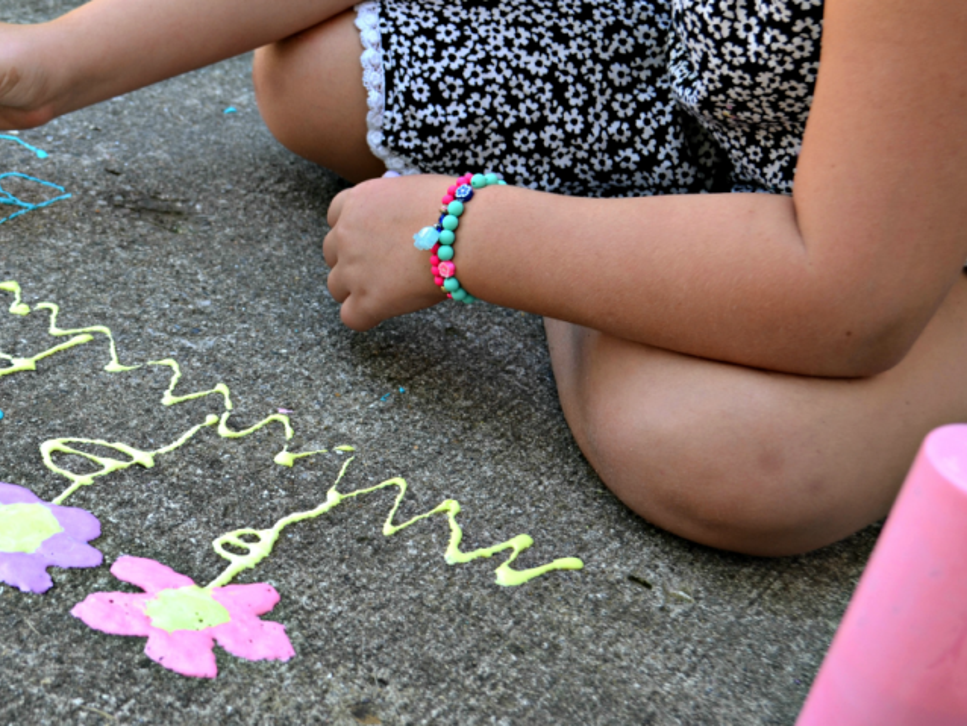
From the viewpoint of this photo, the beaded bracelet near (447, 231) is 0.62 m away.
